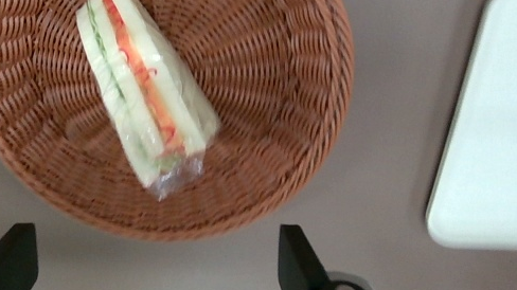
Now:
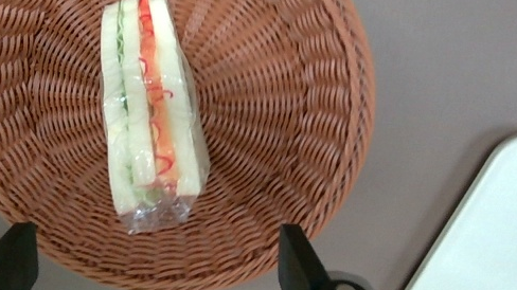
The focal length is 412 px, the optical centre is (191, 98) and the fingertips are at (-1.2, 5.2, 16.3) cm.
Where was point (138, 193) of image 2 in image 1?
[154, 164]
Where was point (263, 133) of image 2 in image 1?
[259, 68]
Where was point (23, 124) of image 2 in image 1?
[41, 116]
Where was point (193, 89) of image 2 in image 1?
[176, 58]
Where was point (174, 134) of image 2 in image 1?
[167, 105]
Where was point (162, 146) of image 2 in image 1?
[162, 119]
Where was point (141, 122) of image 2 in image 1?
[137, 104]
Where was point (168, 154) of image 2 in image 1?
[168, 123]
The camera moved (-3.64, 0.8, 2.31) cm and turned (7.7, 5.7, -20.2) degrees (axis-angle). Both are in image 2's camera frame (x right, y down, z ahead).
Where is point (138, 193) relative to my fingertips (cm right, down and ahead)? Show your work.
Match in image 1: (154, 164)
Lens distortion: small
Without the rotation = (154, 164) rotated by (-7.7, -5.7, 20.2) degrees = (80, 198)
Shift in x = 80 - 138 = -58 px
Pixels from centre = 80 - 191 = -111 px
Depth = (focal length * move right - pixels from centre * move ahead) / shift = (412 * (-3.64) - (-111) * 2.31) / (-58) = (-1499.68 - (-256.41)) / (-58) = -1243.27 / (-58) = 21.4 cm
Right of the camera = (x - centre x) * depth / focal length = (138 - 191) * 21.4 / 412 = -2.8 cm
Down from the camera = (y - centre y) * depth / focal length = (193 - 98) * 21.4 / 412 = 4.9 cm
Offset = (right, down, depth) - fingertips = (-2.8, 4.9, 21.4) - (-1.2, 5.2, 16.3) = (-1.6, -0.3, 5.1) cm
Between the fingers? no
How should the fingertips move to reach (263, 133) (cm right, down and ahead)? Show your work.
Match in image 1: (259, 68)
Lens distortion: small
Without the rotation = (259, 68) rotated by (-7.7, -5.7, 20.2) degrees = (215, 140)
Shift in x = 215 - 263 = -48 px
Pixels from centre = 215 - 191 = 24 px
Depth = (focal length * move right - pixels from centre * move ahead) / shift = (412 * (-3.64) - 24 * 2.31) / (-48) = (-1499.68 - 55.44) / (-48) = -1555.12 / (-48) = 32.4 cm
Right of the camera = (x - centre x) * depth / focal length = (263 - 191) * 32.4 / 412 = 5.7 cm
Down from the camera = (y - centre y) * depth / focal length = (133 - 98) * 32.4 / 412 = 2.8 cm
Offset = (right, down, depth) - fingertips = (5.7, 2.8, 32.4) - (-1.2, 5.2, 16.3) = (6.9, -2.4, 16.1) cm
Between the fingers? no
